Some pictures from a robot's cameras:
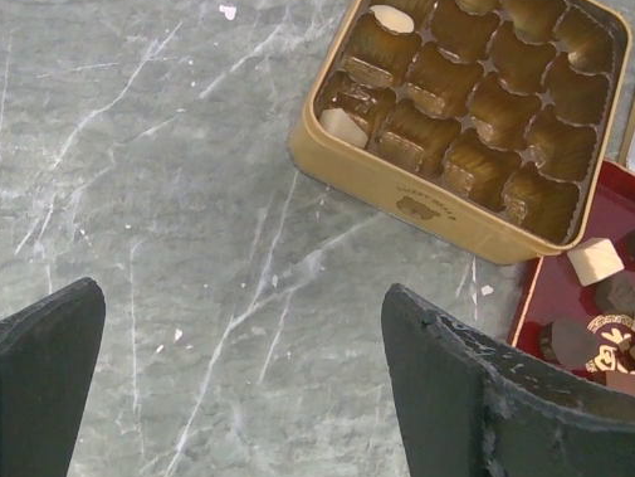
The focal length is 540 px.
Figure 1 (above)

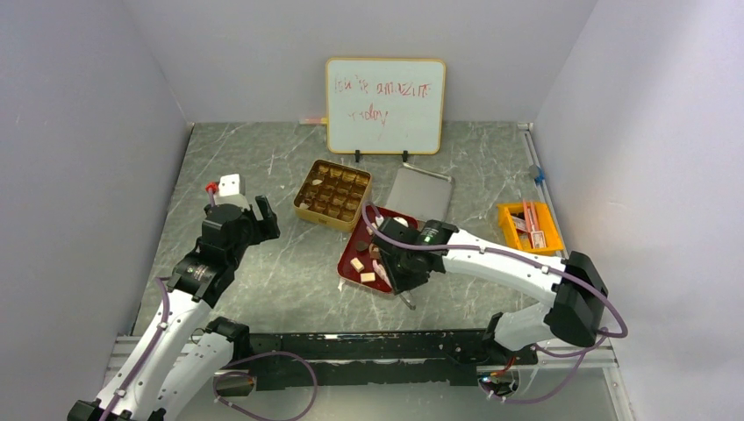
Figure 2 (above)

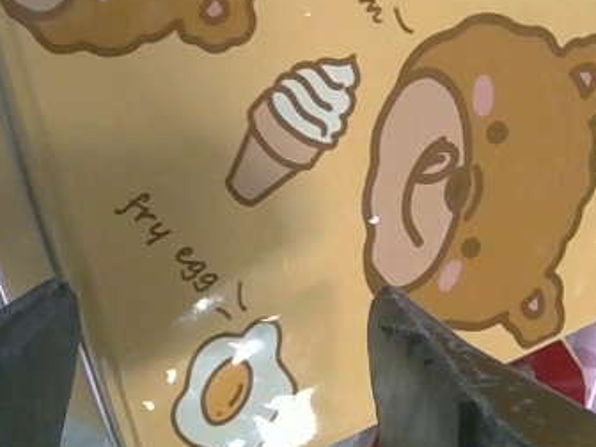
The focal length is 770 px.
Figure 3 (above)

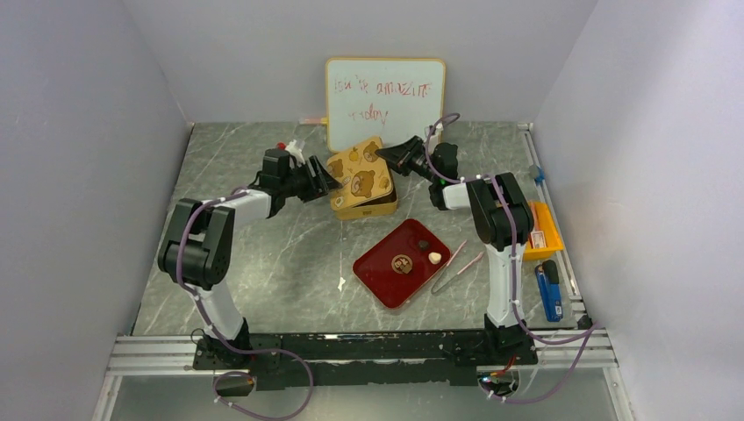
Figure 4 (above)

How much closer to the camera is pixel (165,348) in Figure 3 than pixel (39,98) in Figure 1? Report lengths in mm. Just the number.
167

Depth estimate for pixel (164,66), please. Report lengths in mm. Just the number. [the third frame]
139

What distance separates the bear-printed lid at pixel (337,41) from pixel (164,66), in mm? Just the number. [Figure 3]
36

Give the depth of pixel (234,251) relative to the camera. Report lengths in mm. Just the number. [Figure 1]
335

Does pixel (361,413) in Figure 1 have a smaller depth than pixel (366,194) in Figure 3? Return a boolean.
false

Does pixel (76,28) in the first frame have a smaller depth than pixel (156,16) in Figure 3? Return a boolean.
false

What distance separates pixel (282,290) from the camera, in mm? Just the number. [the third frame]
163

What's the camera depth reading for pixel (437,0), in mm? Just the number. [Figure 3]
163

